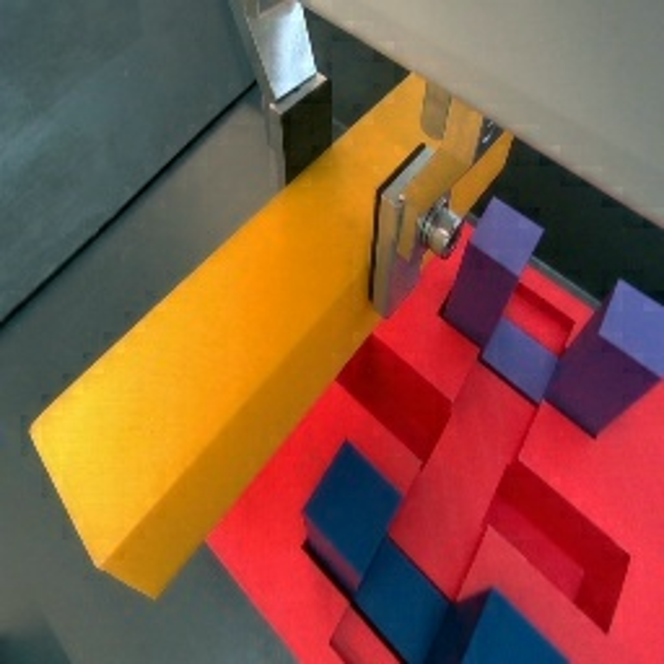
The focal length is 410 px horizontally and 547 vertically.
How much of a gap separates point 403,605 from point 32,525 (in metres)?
0.244

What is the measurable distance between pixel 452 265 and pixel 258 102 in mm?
267

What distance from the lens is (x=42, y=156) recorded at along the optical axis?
338mm

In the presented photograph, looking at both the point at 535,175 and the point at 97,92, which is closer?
the point at 535,175

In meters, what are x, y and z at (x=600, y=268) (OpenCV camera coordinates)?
(0.215, -0.037, 0.313)

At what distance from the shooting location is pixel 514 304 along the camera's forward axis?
0.277m

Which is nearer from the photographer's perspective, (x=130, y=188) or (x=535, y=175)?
(x=535, y=175)

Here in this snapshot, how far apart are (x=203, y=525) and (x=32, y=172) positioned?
0.335 m

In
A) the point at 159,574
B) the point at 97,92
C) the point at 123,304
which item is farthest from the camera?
the point at 97,92

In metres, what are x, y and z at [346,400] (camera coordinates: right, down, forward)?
(0.013, 0.031, 0.241)

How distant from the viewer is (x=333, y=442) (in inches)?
9.12

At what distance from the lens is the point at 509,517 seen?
0.252 meters

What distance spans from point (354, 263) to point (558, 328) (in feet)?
0.674

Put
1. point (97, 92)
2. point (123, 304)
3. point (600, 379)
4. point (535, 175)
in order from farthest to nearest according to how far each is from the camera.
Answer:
1. point (97, 92)
2. point (123, 304)
3. point (535, 175)
4. point (600, 379)

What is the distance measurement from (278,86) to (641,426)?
243 mm

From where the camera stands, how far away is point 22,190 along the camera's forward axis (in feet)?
1.087

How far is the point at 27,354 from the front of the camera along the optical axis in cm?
31.8

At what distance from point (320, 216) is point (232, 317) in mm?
39

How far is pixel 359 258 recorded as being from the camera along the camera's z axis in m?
0.125

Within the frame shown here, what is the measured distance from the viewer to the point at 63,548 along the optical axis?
262 millimetres

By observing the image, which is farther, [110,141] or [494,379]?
[110,141]

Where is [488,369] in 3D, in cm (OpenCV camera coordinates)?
(10.7, 1.9, 26.3)

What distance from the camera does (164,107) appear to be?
391 millimetres
